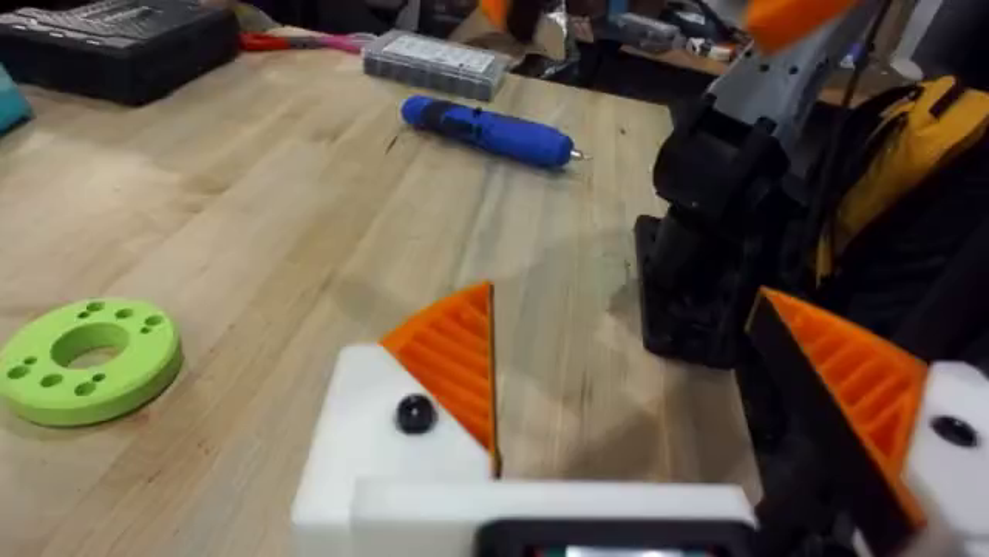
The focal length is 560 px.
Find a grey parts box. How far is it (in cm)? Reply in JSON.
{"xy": [438, 62], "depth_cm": 78.4}
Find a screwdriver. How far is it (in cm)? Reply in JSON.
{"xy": [487, 132], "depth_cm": 63.7}
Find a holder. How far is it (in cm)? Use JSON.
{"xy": [142, 369], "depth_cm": 31.7}
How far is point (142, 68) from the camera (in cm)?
59.7
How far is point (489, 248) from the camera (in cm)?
50.6
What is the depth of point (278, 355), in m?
0.368
